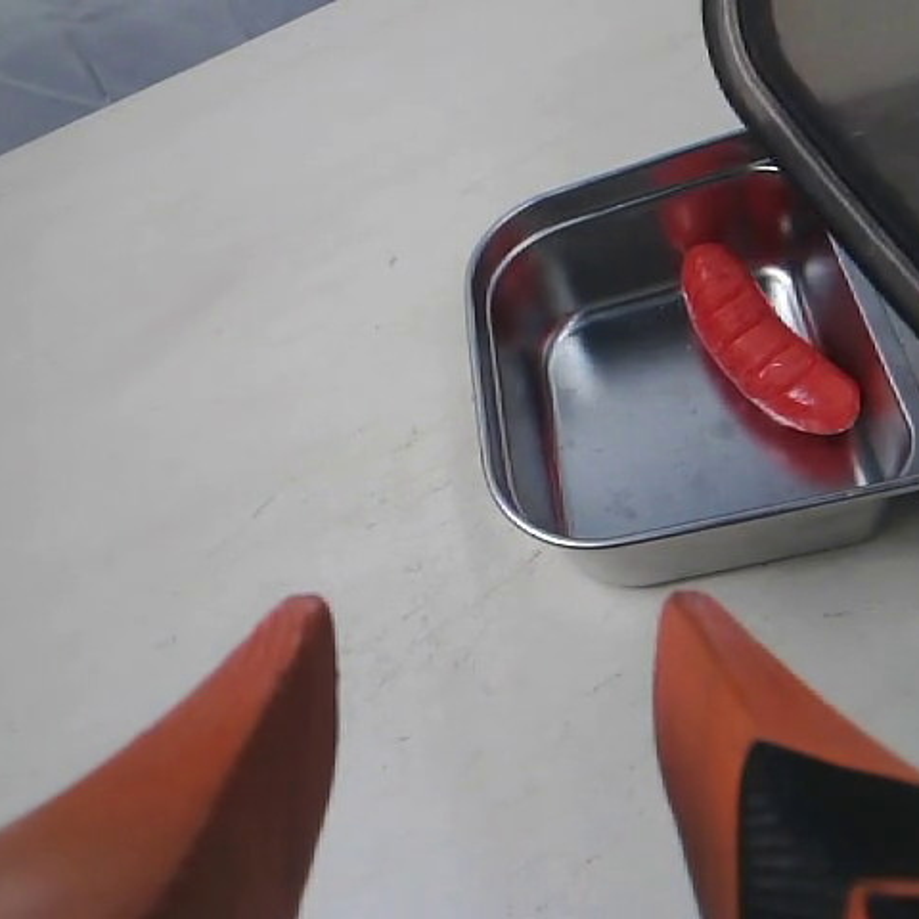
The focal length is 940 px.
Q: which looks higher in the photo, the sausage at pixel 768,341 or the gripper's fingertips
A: The sausage at pixel 768,341 is higher in the photo.
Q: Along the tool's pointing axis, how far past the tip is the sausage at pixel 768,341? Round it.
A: 22 cm.
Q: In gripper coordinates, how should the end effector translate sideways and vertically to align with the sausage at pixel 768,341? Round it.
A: It's 10 cm to the right and 2 cm down.
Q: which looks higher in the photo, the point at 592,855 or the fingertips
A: In the photo, the fingertips appear higher than the point at 592,855.
